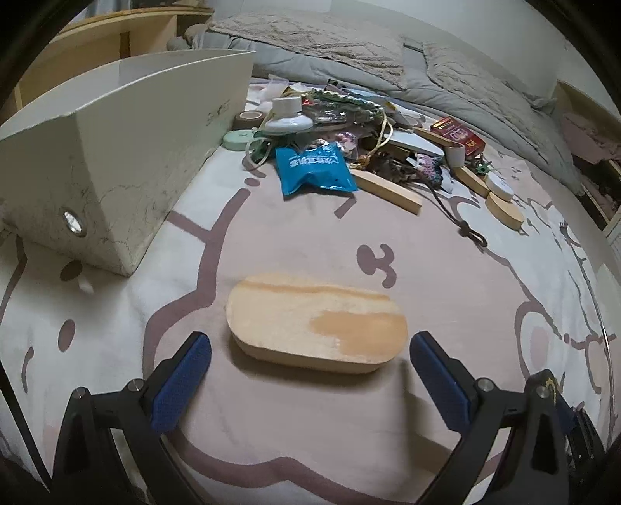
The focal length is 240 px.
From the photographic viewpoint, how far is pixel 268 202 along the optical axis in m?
0.18

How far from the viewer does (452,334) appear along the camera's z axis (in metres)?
0.13

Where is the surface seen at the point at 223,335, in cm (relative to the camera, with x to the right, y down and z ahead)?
(-4.3, 3.5, 11.3)

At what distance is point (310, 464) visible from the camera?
0.262 ft

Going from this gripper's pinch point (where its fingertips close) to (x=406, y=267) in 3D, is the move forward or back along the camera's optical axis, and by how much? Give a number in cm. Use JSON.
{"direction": "forward", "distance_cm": 2.8}

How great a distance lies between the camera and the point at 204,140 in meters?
0.19

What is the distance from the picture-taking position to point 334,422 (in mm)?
94

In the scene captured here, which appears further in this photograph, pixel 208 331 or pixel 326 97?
pixel 326 97

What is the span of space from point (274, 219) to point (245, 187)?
0.157ft

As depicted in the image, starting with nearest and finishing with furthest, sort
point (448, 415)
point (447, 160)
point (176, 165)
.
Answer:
point (448, 415)
point (176, 165)
point (447, 160)

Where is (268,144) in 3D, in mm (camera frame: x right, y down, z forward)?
(-43, -128, 227)

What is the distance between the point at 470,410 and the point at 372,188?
0.20 metres

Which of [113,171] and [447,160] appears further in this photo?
[447,160]

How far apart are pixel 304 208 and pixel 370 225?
0.175 ft

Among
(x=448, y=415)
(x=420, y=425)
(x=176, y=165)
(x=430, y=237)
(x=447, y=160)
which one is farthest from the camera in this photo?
(x=447, y=160)

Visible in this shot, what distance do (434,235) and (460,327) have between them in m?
0.09

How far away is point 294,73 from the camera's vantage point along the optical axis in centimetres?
54.5

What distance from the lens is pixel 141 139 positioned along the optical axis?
0.320ft

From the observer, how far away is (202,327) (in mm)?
113

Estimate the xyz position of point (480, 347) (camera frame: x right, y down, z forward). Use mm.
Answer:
(117, 55, 124)

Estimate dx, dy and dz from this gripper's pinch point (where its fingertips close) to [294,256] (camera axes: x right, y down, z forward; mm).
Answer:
(-8, -41, 21)

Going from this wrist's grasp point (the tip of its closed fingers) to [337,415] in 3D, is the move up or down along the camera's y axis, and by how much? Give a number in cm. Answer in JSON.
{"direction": "down", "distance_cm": 3.6}

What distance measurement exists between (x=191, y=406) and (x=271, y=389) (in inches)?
1.60

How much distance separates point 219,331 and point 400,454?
0.11m

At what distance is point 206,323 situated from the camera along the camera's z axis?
0.376 ft

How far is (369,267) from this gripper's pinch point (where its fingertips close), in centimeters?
5.8
